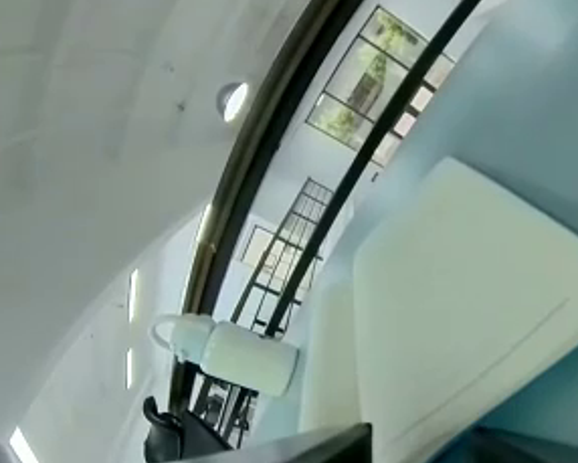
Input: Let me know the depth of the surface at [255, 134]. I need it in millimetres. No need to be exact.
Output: 623
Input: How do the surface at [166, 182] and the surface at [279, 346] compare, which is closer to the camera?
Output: surface at [279, 346]
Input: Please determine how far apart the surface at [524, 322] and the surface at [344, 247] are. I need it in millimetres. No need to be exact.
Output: 384
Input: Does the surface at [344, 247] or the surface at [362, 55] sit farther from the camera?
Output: surface at [362, 55]
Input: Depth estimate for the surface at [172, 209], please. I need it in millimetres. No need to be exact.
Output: 4088
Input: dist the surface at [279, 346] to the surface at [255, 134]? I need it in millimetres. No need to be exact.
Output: 399
